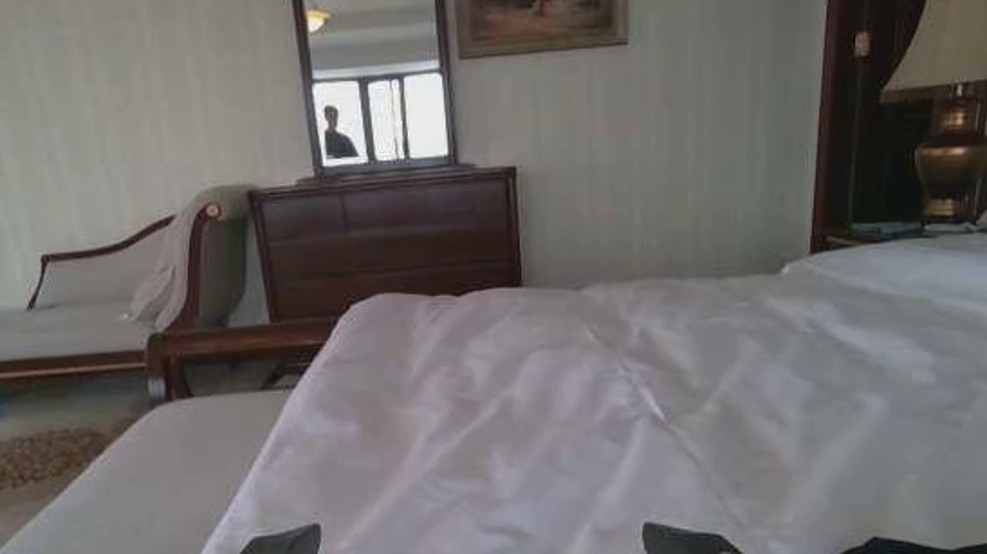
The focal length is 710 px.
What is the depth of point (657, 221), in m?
3.607
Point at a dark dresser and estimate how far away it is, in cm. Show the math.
Pixel: (343, 240)
Endpoints: (260, 259), (516, 216)
Apparent size = √((516 − 260)² + (259 − 216)²) = 260 px
Real size ≈ 114.1 cm
Depth = focal length × real size ÷ apparent size = 710 × 114.1 ÷ 260 = 311.6 cm
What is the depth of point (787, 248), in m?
3.660
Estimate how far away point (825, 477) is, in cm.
66.6
